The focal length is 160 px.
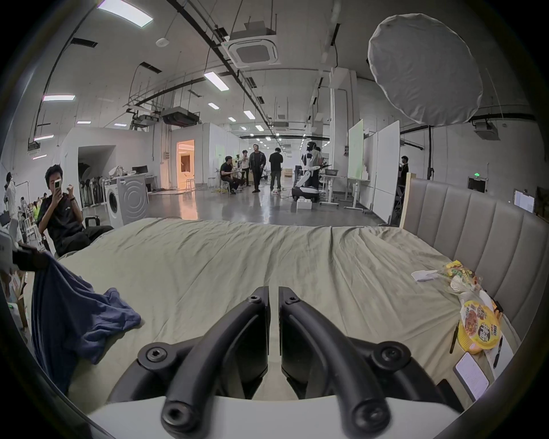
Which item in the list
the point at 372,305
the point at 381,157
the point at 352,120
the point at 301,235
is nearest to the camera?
the point at 372,305

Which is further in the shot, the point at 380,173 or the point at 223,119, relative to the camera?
the point at 223,119

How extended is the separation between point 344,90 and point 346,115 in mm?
1093

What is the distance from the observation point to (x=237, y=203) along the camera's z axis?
3.979 m

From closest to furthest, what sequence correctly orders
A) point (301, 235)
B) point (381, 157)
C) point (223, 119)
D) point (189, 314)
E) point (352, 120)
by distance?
point (189, 314) → point (301, 235) → point (381, 157) → point (352, 120) → point (223, 119)

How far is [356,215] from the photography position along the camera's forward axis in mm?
3088

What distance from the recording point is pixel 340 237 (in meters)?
0.771

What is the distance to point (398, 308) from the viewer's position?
311 millimetres

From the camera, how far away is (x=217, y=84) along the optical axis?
336.0cm

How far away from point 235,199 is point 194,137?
435.2cm

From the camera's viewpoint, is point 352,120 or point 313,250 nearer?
point 313,250

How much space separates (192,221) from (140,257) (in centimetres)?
48.1

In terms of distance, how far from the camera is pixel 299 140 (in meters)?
6.679

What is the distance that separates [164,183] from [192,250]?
747.6cm

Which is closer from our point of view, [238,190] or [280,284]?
[280,284]

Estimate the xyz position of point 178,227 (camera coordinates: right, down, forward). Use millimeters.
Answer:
(-563, 48, 846)

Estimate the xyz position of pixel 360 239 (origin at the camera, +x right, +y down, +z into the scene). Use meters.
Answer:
(0.431, 0.100, 0.744)

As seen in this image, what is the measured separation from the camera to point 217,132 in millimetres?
6519

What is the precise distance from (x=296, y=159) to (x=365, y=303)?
720.9cm

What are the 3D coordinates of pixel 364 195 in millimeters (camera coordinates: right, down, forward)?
(2178, -589, 3547)

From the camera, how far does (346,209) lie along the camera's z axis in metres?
3.527

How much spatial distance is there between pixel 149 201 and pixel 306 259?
19.672 feet

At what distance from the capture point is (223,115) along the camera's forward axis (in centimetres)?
647.2
